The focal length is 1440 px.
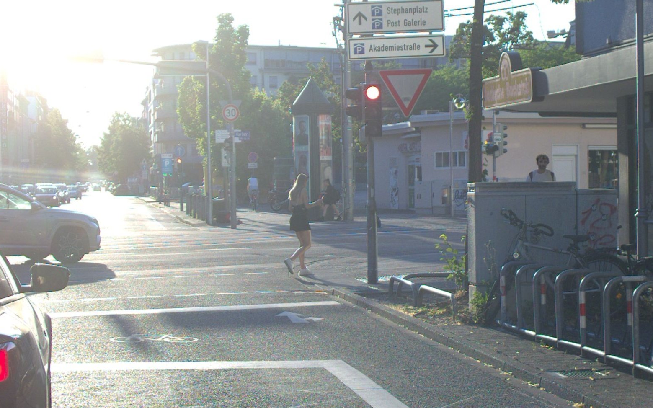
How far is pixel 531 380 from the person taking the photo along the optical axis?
11574 mm

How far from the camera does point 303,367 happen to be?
1248 centimetres

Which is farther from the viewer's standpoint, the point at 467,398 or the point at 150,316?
the point at 150,316

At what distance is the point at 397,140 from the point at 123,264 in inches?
1659

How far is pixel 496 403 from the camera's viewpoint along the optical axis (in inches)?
410

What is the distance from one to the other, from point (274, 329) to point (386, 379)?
4213 millimetres

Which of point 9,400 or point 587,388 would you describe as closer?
point 9,400

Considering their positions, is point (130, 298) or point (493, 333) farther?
point (130, 298)

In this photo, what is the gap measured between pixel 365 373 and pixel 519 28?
217 ft

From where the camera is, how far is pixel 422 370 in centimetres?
1229

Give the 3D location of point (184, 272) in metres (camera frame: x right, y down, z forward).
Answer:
(-2.53, 1.21, 25.63)

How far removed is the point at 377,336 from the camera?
591 inches

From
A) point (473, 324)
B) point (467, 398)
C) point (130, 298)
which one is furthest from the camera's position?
point (130, 298)

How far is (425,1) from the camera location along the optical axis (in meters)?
22.0

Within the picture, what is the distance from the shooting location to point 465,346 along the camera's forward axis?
13.8m

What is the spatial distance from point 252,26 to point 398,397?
4957 centimetres

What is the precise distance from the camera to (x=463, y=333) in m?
14.6

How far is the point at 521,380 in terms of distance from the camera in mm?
11733

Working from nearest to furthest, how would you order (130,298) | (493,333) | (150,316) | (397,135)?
(493,333) < (150,316) < (130,298) < (397,135)

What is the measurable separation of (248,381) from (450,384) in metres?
1.61

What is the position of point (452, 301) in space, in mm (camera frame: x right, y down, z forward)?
(1652, 1273, 18857)

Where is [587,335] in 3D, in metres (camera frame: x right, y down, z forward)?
(2.45, 1.22, 13.47)

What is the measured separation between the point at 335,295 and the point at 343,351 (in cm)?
687
